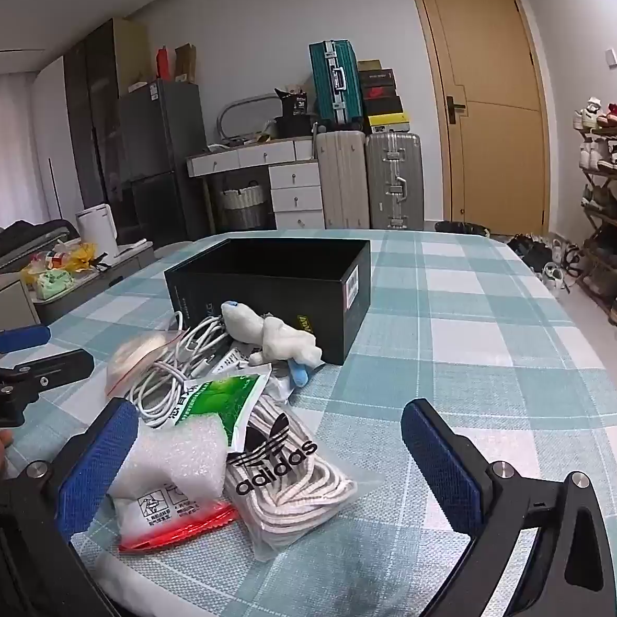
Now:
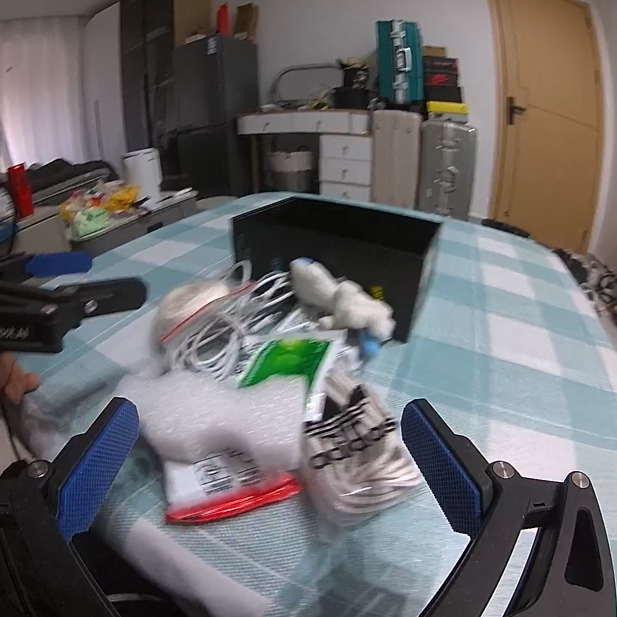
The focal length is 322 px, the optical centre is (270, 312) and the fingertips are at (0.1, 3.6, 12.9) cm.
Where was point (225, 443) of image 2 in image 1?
[160, 480]
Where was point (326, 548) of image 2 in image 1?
[264, 567]
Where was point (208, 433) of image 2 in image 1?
[142, 471]
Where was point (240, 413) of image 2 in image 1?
[163, 452]
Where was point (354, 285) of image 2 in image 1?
[276, 319]
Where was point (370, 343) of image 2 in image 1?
[300, 371]
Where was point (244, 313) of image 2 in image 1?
[181, 360]
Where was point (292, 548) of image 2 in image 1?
[235, 569]
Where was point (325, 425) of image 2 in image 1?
[252, 454]
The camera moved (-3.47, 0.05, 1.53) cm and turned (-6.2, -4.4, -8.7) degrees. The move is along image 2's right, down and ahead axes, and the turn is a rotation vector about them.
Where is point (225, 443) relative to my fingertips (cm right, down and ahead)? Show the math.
Same point in image 1: (160, 480)
Lens distortion: too large to triangulate
Depth ≈ 12.6 cm
Right of the camera ≈ -1.9 cm
Down from the camera ≈ 5.5 cm
From the fingertips = (right, down, depth) − fingertips = (-1.9, 5.5, 12.6) − (0.1, 3.6, 12.9) = (-2.0, 1.9, -0.3) cm
Between the fingers? maybe
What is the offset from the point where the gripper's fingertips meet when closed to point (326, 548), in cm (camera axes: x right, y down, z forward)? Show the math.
Same point in image 1: (264, 567)
Lens distortion: too large to triangulate
Depth ≈ 11.6 cm
Right of the camera ≈ 2.5 cm
Down from the camera ≈ 10.7 cm
From the fingertips = (right, down, depth) − fingertips = (2.5, 10.7, 11.6) − (0.1, 3.6, 12.9) = (2.4, 7.1, -1.3) cm
Between the fingers? no
